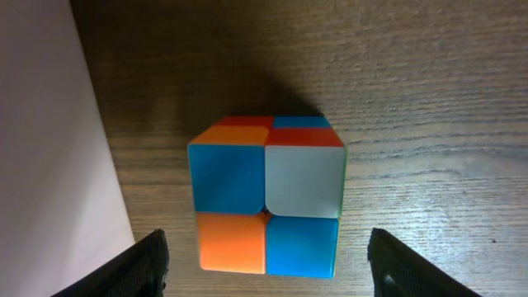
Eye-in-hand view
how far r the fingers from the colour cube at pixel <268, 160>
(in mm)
33

